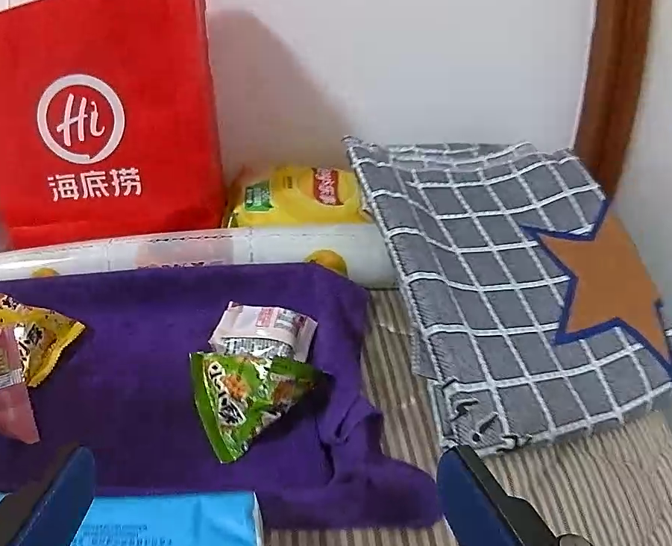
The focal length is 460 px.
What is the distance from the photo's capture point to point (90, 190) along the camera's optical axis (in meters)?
0.377

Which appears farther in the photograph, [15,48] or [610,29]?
[610,29]

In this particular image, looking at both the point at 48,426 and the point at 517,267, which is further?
the point at 517,267

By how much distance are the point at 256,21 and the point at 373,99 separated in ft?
0.507

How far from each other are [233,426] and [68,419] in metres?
0.125

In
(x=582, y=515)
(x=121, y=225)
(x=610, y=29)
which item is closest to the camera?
(x=582, y=515)

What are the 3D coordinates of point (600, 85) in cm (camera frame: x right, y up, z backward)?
(34.1, 24.2, -47.9)

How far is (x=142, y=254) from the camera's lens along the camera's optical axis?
36.3 centimetres

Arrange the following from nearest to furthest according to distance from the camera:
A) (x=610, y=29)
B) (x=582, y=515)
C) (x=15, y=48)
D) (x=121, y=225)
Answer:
1. (x=582, y=515)
2. (x=15, y=48)
3. (x=121, y=225)
4. (x=610, y=29)

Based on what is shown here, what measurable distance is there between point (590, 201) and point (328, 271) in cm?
28.7

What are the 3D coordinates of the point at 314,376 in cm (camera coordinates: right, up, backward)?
(-1.3, -6.4, -28.1)

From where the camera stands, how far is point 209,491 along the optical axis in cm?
24.1

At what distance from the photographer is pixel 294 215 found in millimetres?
438

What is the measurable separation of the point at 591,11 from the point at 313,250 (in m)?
0.477

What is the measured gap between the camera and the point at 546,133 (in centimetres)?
54.2

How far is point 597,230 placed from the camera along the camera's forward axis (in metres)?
0.405

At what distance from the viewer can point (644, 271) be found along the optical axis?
372mm

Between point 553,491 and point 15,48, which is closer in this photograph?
point 553,491

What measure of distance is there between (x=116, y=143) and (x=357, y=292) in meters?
0.243

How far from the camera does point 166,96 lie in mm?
337

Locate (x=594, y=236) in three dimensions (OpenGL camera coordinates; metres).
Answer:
(0.256, 0.042, -0.402)

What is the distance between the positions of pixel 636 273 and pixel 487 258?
158 millimetres

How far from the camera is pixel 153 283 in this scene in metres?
0.361
